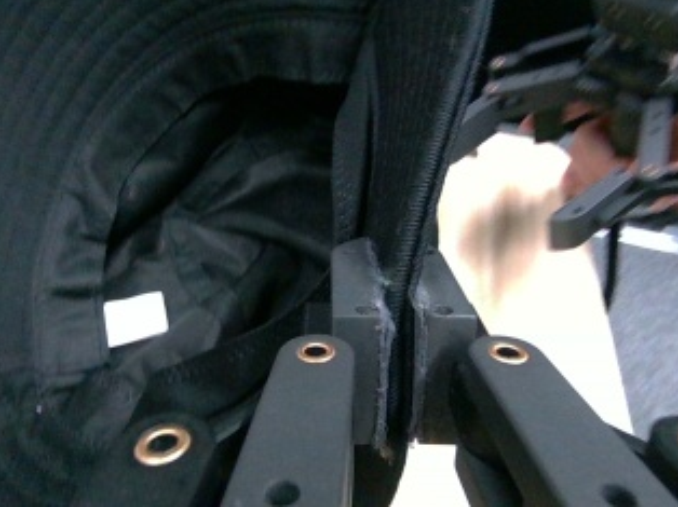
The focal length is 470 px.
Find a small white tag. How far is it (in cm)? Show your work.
Pixel: (137, 316)
Edges: (106, 325), (165, 312)
Span in pixels = √((165 - 106)² + (325 - 312)²) = 60 px
Actual span ≈ 2.9 cm
Depth = focal length · actual span / span in pixels = 470 · 2.9 / 60 = 22.7 cm
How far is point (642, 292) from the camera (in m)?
1.198
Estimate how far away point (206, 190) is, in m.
0.270
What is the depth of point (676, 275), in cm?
124.7
